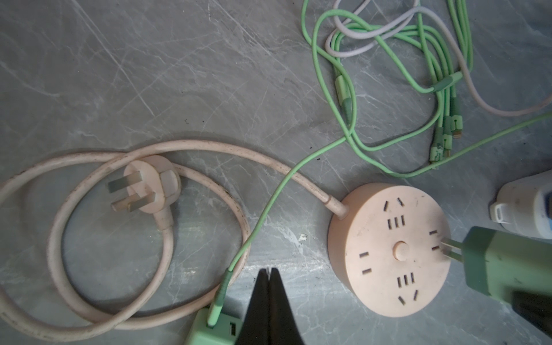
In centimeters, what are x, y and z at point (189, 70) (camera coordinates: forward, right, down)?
(15.7, -6.5, -7.5)

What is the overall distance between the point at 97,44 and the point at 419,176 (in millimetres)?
300

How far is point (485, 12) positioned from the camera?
0.21 metres

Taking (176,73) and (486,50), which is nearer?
(176,73)

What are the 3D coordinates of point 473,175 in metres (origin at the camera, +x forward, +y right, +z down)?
(0.205, 0.216, 0.007)

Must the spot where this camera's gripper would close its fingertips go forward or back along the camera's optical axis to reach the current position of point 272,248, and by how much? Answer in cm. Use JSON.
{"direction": "forward", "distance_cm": 7.3}

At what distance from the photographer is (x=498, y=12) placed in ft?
0.69

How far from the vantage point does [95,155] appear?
0.14 metres

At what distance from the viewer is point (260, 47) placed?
16.7 centimetres

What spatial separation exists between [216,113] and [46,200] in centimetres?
13.6

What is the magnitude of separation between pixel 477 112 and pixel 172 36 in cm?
30.7

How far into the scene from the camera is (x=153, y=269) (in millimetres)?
153

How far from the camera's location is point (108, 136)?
0.483 ft

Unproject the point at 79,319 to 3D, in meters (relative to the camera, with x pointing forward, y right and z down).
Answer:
(0.143, -0.142, 0.105)

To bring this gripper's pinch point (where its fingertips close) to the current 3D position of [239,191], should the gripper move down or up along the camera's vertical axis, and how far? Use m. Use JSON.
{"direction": "up", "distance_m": 0.032}

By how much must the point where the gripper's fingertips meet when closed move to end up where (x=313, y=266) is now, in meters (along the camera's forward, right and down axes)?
(0.080, 0.039, 0.033)

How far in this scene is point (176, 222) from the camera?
15.7 centimetres

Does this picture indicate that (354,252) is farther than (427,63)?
No

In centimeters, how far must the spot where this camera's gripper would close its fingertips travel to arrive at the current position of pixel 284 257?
7.9

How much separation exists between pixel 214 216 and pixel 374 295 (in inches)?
5.57

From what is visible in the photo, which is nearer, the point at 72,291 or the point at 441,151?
the point at 72,291

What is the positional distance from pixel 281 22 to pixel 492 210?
0.28 metres

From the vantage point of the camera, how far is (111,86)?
0.15 metres

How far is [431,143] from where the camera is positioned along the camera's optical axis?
19.6cm

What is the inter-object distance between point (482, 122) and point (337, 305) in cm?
23.6
